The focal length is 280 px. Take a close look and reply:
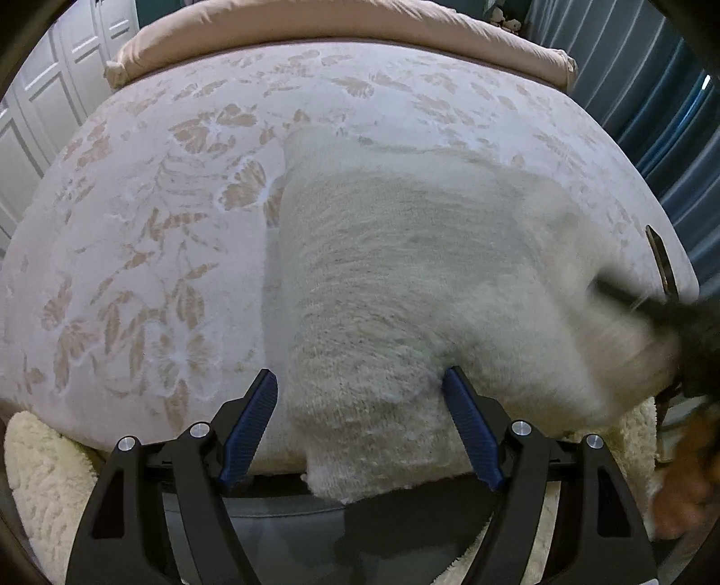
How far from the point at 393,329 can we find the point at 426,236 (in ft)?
0.178

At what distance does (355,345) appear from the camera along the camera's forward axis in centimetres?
10.6

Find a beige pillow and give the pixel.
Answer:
(314, 32)

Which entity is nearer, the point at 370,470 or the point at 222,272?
the point at 370,470

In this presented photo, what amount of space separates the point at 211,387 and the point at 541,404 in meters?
0.201

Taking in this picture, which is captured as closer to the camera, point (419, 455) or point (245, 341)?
point (419, 455)

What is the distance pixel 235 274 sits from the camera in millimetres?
197

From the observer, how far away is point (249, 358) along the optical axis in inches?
6.85

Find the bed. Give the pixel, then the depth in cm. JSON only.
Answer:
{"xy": [149, 251], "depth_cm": 19.4}

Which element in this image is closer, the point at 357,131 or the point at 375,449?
the point at 375,449

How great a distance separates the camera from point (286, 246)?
14.8cm

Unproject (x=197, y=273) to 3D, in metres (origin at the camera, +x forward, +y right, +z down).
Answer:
(0.193, -0.130, -0.022)

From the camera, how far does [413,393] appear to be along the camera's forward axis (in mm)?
103

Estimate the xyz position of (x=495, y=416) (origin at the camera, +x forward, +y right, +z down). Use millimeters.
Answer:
(78, 44, 38)

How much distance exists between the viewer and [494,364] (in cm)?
11.3

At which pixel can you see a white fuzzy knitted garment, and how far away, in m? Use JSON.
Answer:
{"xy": [405, 279], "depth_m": 0.121}

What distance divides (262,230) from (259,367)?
113 mm

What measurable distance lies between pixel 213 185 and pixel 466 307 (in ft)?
0.846

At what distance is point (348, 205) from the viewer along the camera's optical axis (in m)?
0.140

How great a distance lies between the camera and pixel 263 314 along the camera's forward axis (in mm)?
188
